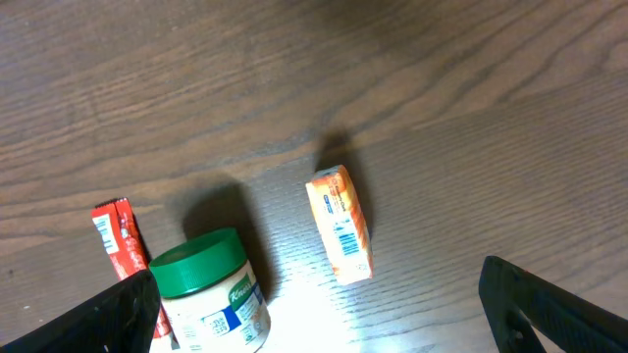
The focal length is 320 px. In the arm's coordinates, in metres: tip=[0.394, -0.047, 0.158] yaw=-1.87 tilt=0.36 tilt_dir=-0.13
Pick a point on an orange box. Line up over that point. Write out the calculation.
Orange box: at (332, 195)
Where the gripper would land: (322, 215)
Error right in the image: about 0.006 m
Error up in the image: about 0.013 m
Image right, in the arm's axes = (cos(yaw), sin(yaw)) = (cos(-1.87), sin(-1.87)) = (-0.295, -0.956)
Image up, in the arm's axes = (-sin(yaw), cos(yaw)) = (0.956, -0.295)
Move = error right * image right + error up * image up = 0.006 * (-0.295, -0.956) + 0.013 * (0.956, -0.295) = (0.011, -0.010) m
New position = tip + move = (0.394, -0.047) + (0.011, -0.010) = (0.405, -0.057) m
Distance to move = sqrt(0.011^2 + (-0.010)^2) = 0.015 m
Already lined up (within 0.02 m)? 0.015 < 0.02, so yes
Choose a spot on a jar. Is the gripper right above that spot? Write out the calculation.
Jar: at (212, 299)
Where the gripper would land: (322, 215)
Error right in the image: about -0.072 m
Error up in the image: about -0.056 m
Image right, in the arm's axes = (cos(yaw), sin(yaw)) = (cos(-1.87), sin(-1.87)) = (-0.295, -0.956)
Image up, in the arm's axes = (-sin(yaw), cos(yaw)) = (0.956, -0.295)
Move = error right * image right + error up * image up = -0.072 * (-0.295, -0.956) + (-0.056) * (0.956, -0.295) = (-0.032, 0.085) m
New position = tip + move = (0.394, -0.047) + (-0.032, 0.085) = (0.362, 0.038) m
Distance to move = sqrt((-0.032)^2 + 0.085^2) = 0.091 m
Lined up (within 0.02 m)? 0.091 >= 0.02, so no
